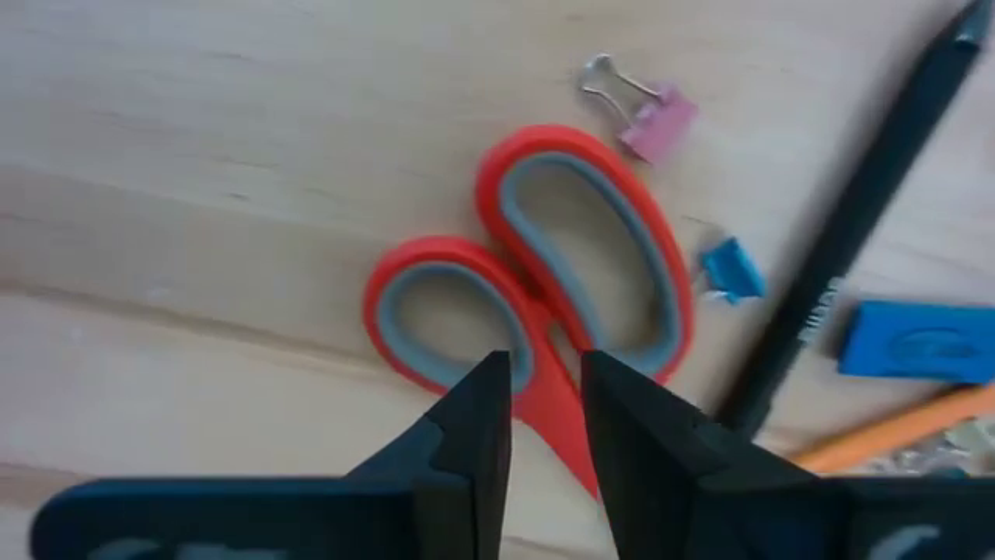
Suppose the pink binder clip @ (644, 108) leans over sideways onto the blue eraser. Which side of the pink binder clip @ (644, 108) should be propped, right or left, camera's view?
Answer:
Right
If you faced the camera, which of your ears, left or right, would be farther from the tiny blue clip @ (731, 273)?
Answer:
Right
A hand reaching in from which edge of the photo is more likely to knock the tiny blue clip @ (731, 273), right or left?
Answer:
Right
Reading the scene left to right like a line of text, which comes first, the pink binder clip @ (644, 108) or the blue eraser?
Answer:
The pink binder clip
